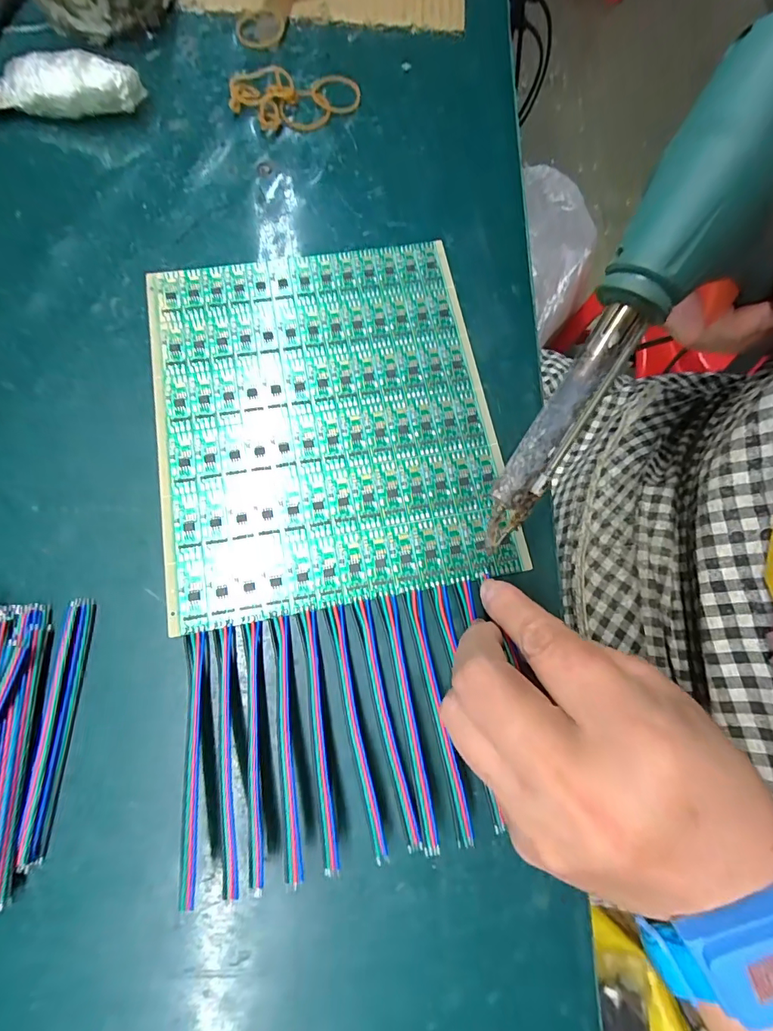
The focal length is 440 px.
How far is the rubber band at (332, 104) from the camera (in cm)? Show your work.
Edges: (310, 94), (361, 94)
Actual span ≈ 3.3 cm
Span in the image = 361 - 310 = 51 px
Depth = focal length · actual span / span in the image = 440 · 3.3 / 51 = 28.5 cm
